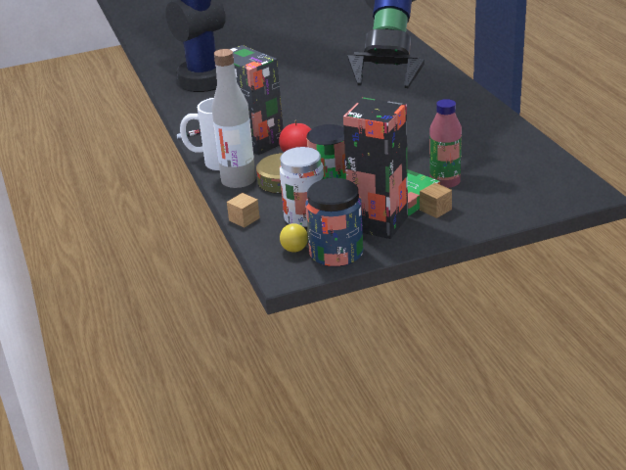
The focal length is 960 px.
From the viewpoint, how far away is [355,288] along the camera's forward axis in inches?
55.53

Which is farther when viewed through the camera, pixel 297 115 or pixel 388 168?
pixel 297 115

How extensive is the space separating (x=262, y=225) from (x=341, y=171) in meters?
0.15

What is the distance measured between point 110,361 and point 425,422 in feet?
2.98

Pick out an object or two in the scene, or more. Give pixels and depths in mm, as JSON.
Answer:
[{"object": "jar", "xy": [335, 222], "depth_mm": 1370}, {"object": "bottle", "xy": [232, 125], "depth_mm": 1571}]

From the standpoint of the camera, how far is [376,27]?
159.9 cm

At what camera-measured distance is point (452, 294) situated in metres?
2.88

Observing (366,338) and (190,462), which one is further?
(366,338)

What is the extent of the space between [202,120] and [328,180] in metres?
0.34

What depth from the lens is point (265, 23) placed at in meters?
2.28

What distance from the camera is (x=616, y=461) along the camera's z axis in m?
2.28

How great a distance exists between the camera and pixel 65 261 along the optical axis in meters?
3.15

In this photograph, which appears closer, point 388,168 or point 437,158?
point 388,168

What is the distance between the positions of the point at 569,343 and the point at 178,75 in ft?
4.42

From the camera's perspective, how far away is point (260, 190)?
5.319 feet

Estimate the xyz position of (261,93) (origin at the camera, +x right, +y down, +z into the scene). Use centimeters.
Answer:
(-8.9, -24.6, 167.6)

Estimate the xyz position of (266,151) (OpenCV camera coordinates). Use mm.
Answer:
(-84, -151, 1737)

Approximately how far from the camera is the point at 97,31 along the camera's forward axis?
467.7 cm
